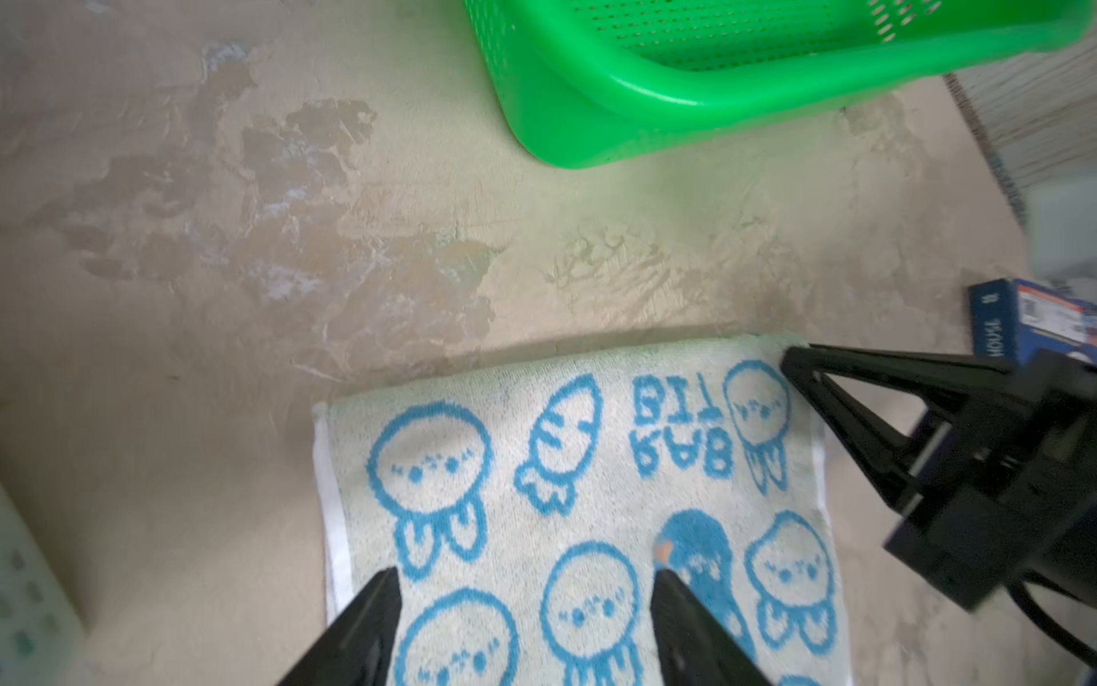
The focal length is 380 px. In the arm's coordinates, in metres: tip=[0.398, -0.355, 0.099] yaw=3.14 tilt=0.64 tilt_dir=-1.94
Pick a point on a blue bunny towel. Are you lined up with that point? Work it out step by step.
Blue bunny towel: pixel (535, 482)
Going straight down, the gripper lands at: (475, 476)
Error right in the image ≈ 0.027 m
Error up in the image ≈ -0.004 m
Image right, in the arm's axes = (cos(yaw), sin(yaw)) = (cos(3.14), sin(3.14)) = (-1.000, 0.002)
Image up, in the arm's axes = (-sin(yaw), cos(yaw)) = (-0.002, -1.000)
Move = error right × image right + error up × image up = 0.027 × (-1.000, 0.002) + (-0.004) × (-0.002, -1.000) = (-0.027, 0.004) m
New position = tip + move = (0.398, -0.355) + (-0.027, 0.004) = (0.371, -0.351) m
Distance to move = √((-0.027)² + 0.004²) = 0.027 m
Lined up (within 0.02 m)? 0.027 ≥ 0.02, so no
